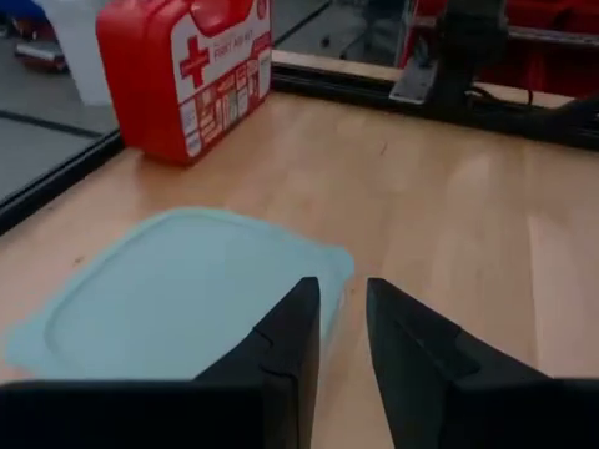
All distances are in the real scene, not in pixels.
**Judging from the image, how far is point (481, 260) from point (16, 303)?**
Around 39.9 centimetres

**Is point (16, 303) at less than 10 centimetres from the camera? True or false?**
False

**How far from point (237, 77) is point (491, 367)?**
Around 51.3 centimetres

